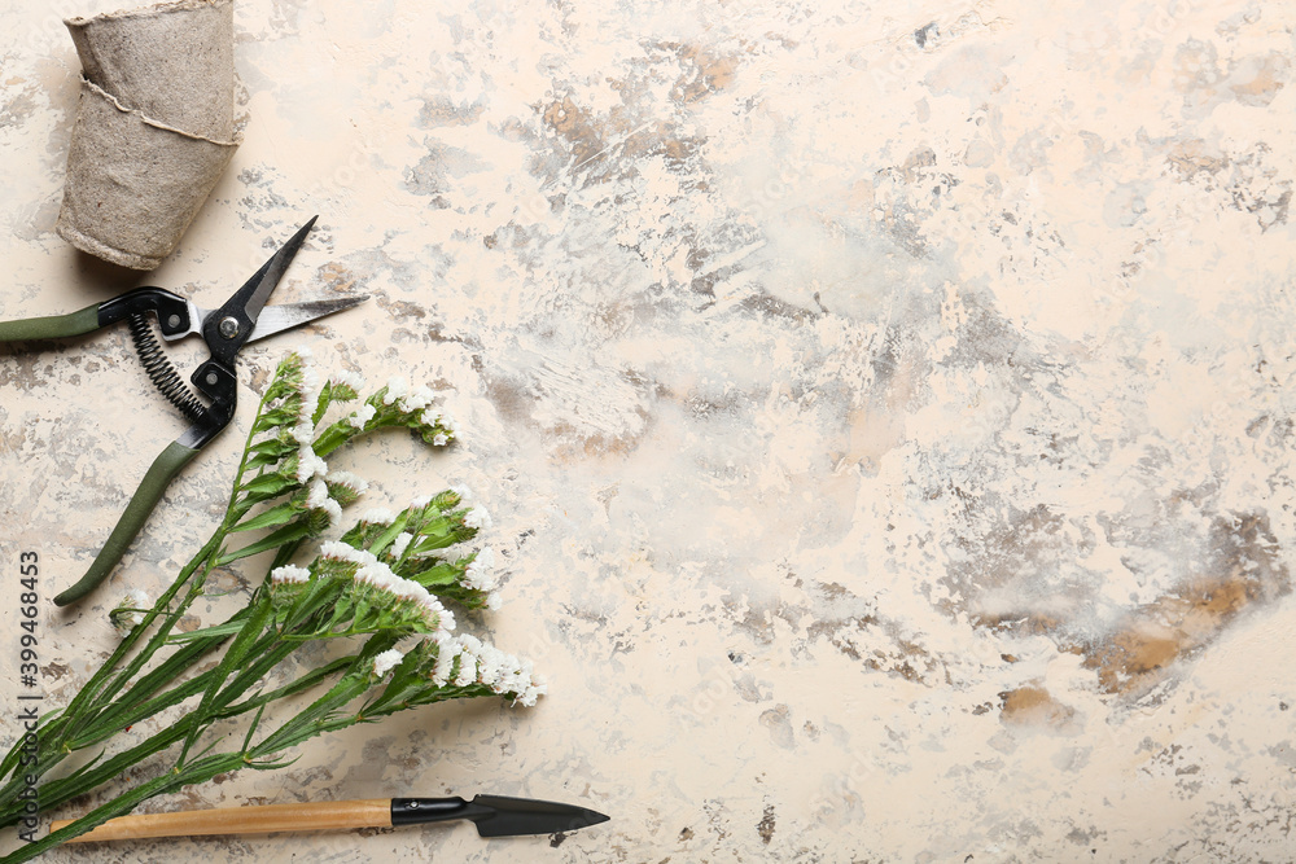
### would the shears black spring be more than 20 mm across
Nope

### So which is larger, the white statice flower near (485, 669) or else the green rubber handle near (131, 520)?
green rubber handle

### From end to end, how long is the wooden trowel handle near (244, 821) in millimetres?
115

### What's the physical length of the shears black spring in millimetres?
43

